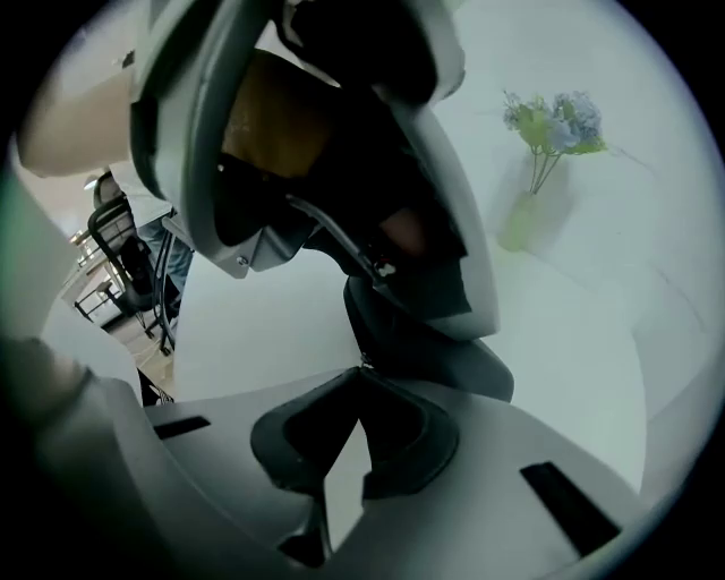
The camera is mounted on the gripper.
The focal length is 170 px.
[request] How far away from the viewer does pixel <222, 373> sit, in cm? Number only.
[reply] 11.4
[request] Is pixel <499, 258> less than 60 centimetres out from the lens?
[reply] yes
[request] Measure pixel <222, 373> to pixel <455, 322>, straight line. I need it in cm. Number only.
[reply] 17.9
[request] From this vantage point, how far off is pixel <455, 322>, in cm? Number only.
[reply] 7.2
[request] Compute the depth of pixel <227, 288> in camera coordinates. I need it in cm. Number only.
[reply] 19.5
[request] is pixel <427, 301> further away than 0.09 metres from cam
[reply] no
